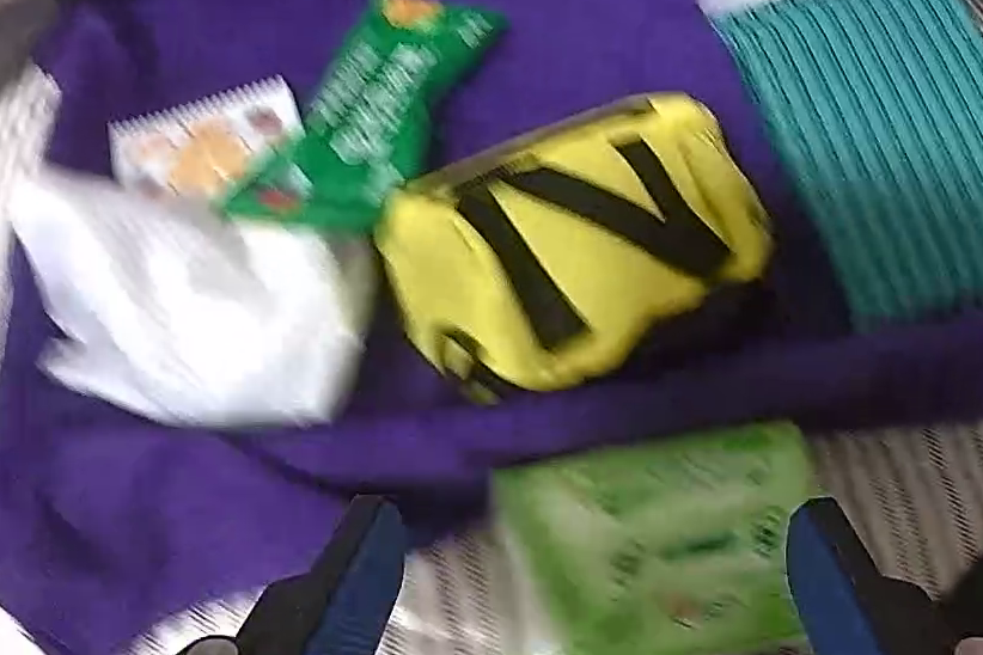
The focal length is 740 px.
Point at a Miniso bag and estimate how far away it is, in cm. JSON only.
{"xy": [578, 244], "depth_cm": 18.2}
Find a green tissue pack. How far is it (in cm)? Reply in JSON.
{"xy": [651, 557], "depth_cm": 14.7}
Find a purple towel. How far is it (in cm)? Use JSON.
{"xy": [113, 519], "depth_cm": 13.3}
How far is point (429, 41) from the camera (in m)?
0.242
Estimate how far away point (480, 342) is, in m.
0.162
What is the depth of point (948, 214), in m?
0.196
